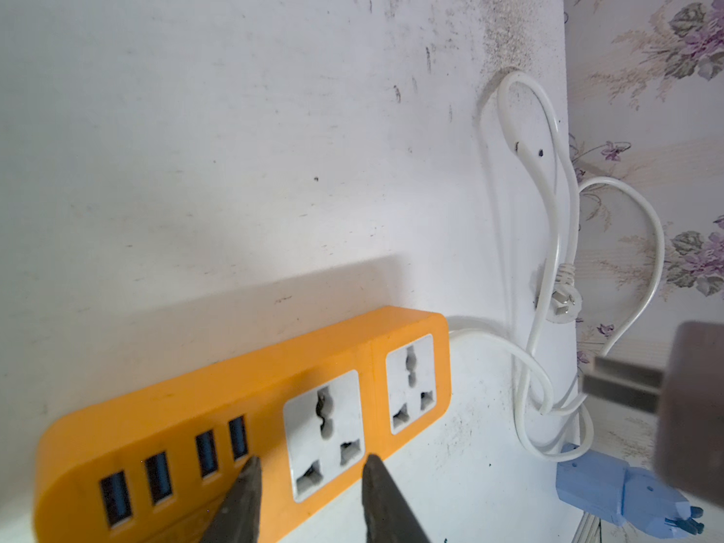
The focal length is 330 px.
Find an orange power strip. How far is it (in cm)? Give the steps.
Location: (334, 395)
Edges: (34, 526), (450, 388)
Span in pixels = √((450 − 34)² + (526 − 388)²) = 438 px
True span ≈ 15.3 cm
Distance from the camera = focal length × true span / span in pixels = 330 × 15.3 / 438 = 11.5 cm
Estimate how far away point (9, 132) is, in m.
0.084
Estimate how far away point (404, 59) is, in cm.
17.6
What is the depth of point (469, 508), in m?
0.243
